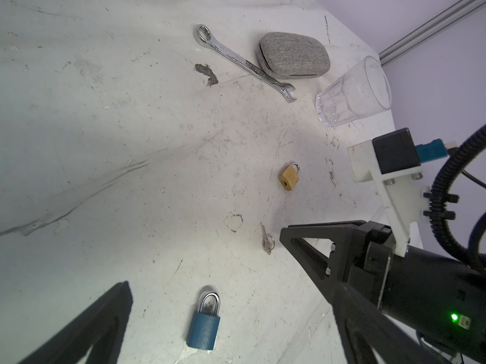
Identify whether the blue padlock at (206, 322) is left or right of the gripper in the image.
Pretty sure it's left.
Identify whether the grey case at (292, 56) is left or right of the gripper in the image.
Pretty sure it's right.
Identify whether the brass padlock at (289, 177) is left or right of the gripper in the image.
Pretty sure it's right.
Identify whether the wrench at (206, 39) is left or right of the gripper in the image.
Pretty sure it's left.
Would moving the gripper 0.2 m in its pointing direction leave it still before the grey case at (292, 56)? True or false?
true
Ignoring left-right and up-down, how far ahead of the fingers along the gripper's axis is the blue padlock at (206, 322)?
4.7 cm forward.
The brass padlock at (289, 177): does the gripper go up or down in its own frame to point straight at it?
Shift down.
